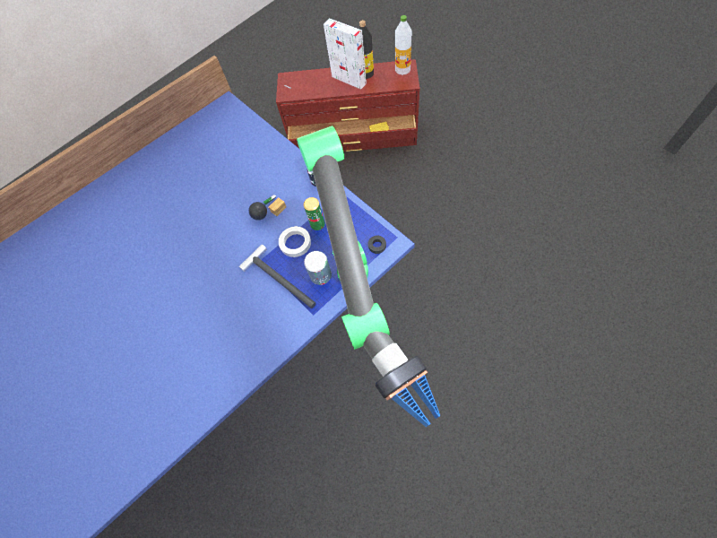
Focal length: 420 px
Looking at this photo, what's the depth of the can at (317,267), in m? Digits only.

1.3

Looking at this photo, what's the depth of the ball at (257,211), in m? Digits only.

1.5

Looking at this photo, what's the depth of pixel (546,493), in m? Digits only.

1.8

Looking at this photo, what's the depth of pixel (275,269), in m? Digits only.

1.4

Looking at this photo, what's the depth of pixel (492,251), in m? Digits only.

2.4

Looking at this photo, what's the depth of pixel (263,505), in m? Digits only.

1.9

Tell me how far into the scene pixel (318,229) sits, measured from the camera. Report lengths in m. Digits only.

1.5

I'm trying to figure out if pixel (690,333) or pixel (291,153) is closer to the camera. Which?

pixel (291,153)

